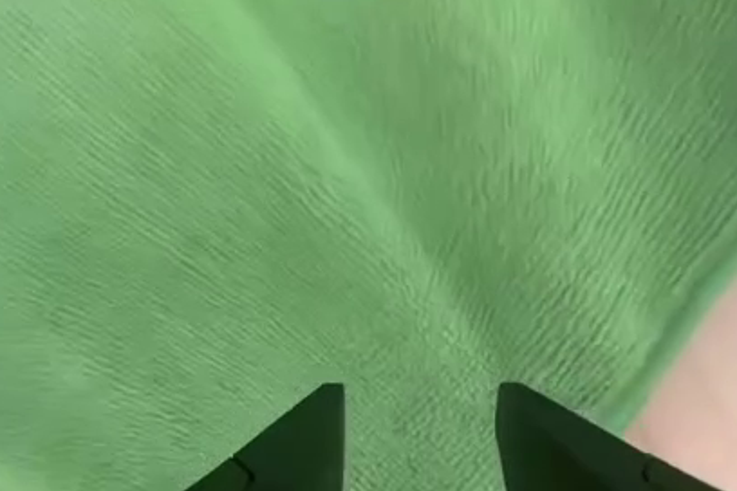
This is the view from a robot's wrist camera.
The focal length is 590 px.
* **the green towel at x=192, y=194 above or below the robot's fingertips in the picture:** Above.
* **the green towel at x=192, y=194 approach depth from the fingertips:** 41 millimetres.
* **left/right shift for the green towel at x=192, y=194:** Left 53 millimetres.
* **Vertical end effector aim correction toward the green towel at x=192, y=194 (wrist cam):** Up.
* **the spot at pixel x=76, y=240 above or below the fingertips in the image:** Above.
